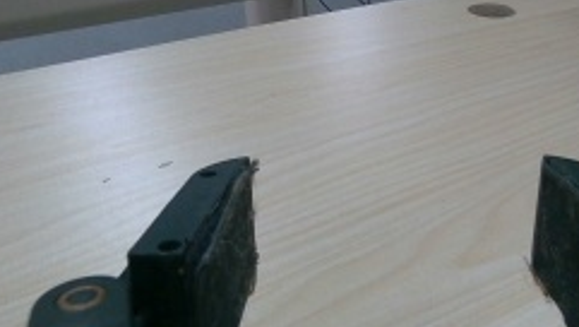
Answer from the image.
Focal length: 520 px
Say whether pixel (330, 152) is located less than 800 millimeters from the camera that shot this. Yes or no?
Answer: yes
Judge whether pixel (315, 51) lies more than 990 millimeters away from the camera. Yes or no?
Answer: no
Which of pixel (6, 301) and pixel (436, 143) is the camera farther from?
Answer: pixel (436, 143)
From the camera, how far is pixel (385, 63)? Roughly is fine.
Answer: 411 millimeters
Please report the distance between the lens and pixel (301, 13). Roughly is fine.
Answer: 1752 millimeters
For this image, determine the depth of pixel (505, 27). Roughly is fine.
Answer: 467 millimeters
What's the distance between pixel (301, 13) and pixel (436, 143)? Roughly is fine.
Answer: 1524 millimeters
